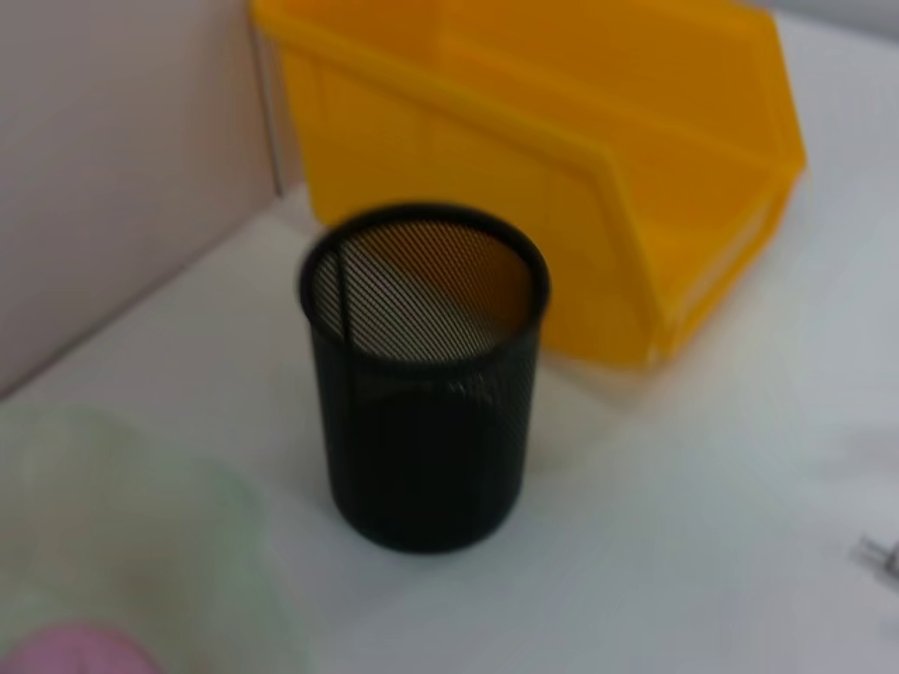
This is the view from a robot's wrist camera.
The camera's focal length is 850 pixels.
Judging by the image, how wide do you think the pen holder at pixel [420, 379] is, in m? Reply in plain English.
The pen holder at pixel [420, 379] is roughly 0.072 metres across.

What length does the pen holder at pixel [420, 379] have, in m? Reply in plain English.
Along its longest axis, the pen holder at pixel [420, 379] measures 0.128 metres.

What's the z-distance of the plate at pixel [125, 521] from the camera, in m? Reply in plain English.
From the viewpoint of this photo, the plate at pixel [125, 521] is 0.295 metres away.

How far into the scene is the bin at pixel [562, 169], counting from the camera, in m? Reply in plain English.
The bin at pixel [562, 169] sits 0.317 metres from the camera.

